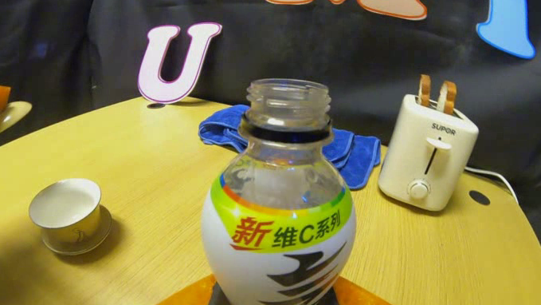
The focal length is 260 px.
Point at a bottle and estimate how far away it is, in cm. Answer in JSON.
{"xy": [279, 211], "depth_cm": 7.7}
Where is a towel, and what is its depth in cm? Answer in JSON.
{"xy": [350, 152], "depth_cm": 49.1}
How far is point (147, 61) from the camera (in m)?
0.72
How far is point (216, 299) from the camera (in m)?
0.11
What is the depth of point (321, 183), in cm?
8.5
